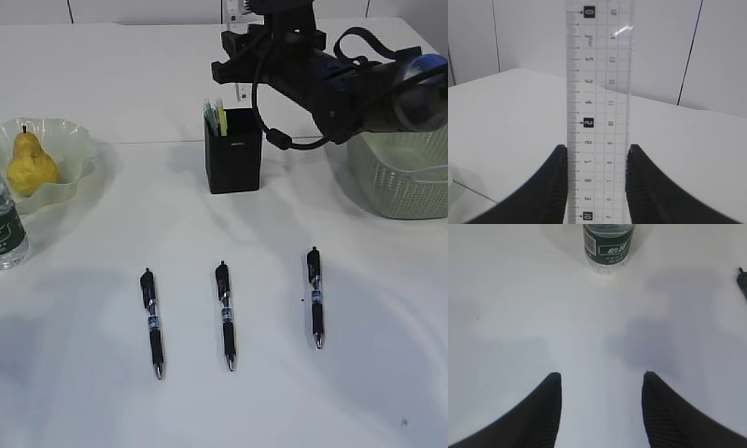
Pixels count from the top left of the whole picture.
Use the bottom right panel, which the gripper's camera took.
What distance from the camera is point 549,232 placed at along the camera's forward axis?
0.346 metres

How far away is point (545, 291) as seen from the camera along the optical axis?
319 mm

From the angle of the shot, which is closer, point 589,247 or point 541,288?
point 589,247

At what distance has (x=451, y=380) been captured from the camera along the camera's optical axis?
285 mm

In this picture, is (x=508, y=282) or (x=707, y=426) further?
(x=508, y=282)

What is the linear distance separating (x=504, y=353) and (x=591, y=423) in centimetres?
14.0

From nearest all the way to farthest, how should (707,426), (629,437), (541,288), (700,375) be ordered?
(707,426) < (629,437) < (700,375) < (541,288)

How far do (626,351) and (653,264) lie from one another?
0.133 m

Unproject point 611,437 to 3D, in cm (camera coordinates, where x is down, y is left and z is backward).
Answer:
(12.6, -1.6, -26.7)

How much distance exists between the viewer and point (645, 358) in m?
0.293

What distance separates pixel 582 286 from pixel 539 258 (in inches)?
2.99

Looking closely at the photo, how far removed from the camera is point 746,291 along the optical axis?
31.7 centimetres

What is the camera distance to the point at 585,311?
1.020ft

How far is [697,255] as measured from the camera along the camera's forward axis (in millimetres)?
337

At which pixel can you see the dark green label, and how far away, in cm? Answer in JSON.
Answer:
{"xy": [607, 245], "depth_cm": 26.1}

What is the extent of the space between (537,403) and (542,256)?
0.287 m

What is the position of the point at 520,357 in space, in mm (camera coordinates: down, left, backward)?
(37, 98, -293)

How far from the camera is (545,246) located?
340 mm
